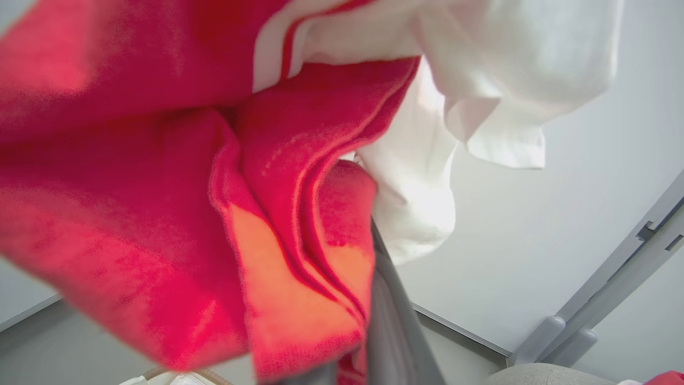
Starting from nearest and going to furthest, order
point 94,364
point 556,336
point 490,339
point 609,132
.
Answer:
point 609,132 < point 94,364 < point 556,336 < point 490,339

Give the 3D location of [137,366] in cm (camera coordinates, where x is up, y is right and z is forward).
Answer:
(-34.8, -40.6, 50.1)

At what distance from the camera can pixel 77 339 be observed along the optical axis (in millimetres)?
511

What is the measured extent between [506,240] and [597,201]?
0.564 ft

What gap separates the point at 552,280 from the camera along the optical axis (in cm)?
54.4

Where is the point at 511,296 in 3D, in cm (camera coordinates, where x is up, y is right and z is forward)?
(-24.0, 39.1, 59.4)

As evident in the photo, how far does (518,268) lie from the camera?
0.566 m

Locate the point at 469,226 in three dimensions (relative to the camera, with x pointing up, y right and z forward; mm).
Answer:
(-77, 285, 579)

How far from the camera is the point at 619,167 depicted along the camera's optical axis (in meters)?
0.436

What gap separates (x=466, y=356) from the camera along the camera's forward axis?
0.693 metres

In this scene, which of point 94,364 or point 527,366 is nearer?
point 527,366

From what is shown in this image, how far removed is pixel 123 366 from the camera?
0.494m

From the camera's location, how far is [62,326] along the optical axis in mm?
523

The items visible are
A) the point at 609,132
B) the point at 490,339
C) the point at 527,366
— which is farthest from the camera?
the point at 490,339

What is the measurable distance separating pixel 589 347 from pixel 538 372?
14.02 inches

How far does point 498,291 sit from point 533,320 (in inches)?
4.09

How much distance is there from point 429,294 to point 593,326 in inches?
13.62

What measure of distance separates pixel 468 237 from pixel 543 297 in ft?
0.676

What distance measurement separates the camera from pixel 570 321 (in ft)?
1.825

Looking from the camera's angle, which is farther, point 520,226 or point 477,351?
point 477,351

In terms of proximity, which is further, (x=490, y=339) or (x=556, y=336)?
(x=490, y=339)

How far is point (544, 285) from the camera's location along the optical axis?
55.5 cm

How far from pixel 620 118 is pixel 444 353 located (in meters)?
0.646
